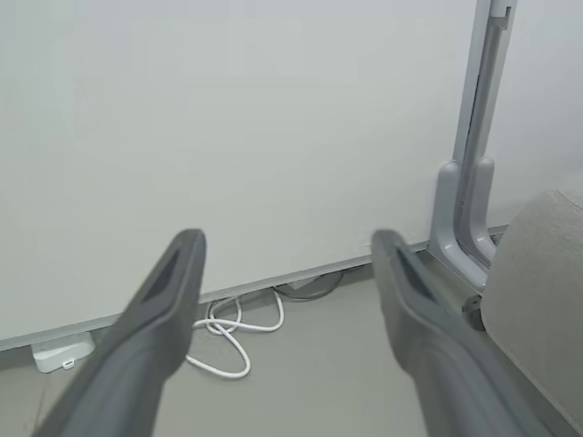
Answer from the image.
Which one's further back, point x=536, y=292 or point x=262, y=56? Tell me briefly. The more distant is point x=262, y=56.
What's the z-distance of point x=207, y=207 from the camera? Round it. Tell me briefly. Somewhere near 69 centimetres.
What depth would a depth sensor at the camera report for point x=448, y=270? Round it. Tell me briefly. Estimated at 88 centimetres.
